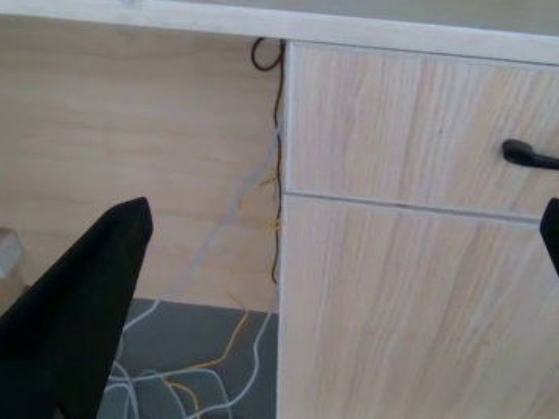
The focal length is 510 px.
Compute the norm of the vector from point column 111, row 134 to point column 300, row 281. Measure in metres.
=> 0.678m
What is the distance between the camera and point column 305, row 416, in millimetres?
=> 693mm
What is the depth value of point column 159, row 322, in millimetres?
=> 1307mm
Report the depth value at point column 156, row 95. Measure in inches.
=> 38.8in
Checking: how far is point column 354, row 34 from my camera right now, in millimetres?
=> 343mm
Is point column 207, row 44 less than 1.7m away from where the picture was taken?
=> Yes
